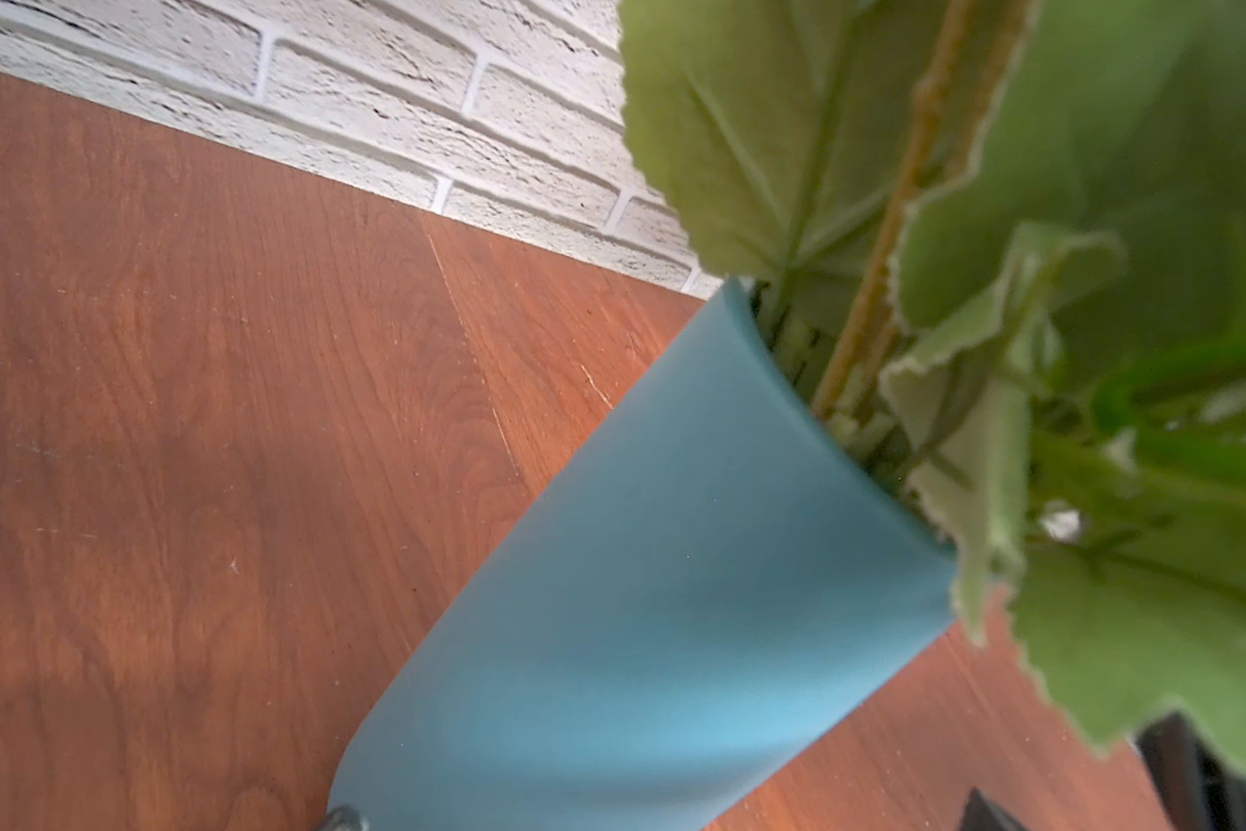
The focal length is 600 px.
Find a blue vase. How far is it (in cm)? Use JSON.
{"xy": [712, 586], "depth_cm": 10.2}
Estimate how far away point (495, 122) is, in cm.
49.3
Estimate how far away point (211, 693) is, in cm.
21.2
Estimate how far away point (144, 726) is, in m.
0.20
